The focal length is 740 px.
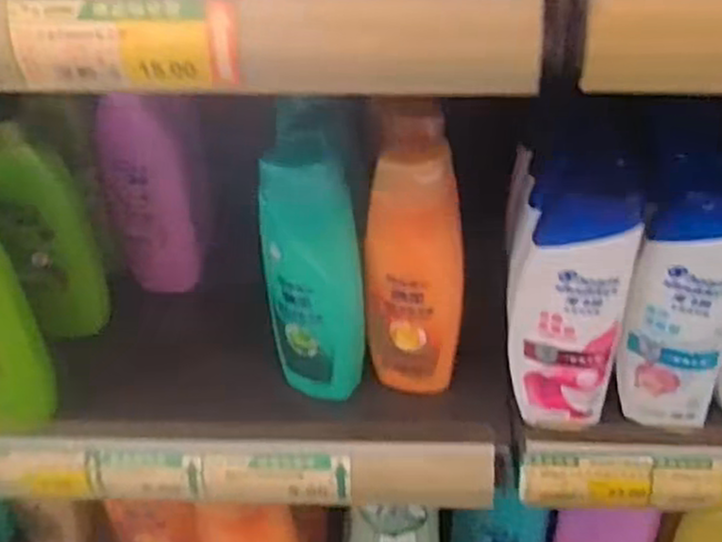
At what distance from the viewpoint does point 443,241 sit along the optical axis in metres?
0.41

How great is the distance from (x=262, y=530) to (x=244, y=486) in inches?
4.43

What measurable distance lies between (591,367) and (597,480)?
0.07 metres

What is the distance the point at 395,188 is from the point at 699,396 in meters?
0.21

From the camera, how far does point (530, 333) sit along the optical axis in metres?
0.41

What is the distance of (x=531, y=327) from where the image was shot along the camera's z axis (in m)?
0.41

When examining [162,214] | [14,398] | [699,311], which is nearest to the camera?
[699,311]

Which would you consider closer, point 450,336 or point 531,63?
point 531,63

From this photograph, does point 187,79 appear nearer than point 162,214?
Yes

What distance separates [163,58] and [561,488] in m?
0.32

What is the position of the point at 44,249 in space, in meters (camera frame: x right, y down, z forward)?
(-0.198, -0.015, 0.479)

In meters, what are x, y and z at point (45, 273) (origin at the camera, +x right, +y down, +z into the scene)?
(-0.201, 0.000, 0.490)

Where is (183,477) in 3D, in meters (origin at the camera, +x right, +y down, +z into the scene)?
(-0.104, 0.121, 0.458)

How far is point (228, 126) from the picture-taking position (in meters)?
0.53

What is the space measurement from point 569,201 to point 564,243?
23mm

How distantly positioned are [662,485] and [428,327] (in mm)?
164

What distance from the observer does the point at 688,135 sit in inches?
15.75

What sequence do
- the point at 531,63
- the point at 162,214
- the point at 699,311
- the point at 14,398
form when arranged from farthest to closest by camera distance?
the point at 162,214, the point at 14,398, the point at 699,311, the point at 531,63

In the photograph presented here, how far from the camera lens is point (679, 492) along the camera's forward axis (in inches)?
16.99

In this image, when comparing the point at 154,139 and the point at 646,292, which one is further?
the point at 154,139

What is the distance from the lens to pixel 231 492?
0.46 meters

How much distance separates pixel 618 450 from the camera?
434 mm

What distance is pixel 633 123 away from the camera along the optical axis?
1.276 feet
